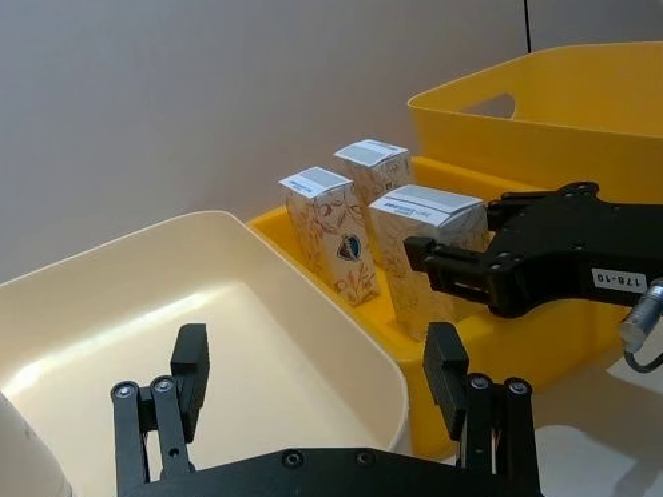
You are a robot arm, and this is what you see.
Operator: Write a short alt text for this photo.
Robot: Black robotic grippers near a cream bin and a yellow bin holding patterned cartons.
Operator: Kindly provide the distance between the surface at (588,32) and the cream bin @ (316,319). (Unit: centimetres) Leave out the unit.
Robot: 51.7
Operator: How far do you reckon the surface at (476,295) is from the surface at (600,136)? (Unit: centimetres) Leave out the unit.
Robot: 13.6
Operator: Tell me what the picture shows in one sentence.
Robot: A black gripper reaches in from the bottom edge toward an empty-looking cream bin, while another black gripper on the right is at one of three patterned boxes in a yellow bin.
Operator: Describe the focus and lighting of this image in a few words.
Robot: Fairly sharp, with soft indoor lighting
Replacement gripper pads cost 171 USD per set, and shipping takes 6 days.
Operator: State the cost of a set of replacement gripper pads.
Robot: 171 USD
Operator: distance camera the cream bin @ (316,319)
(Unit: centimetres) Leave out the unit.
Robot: 31.0
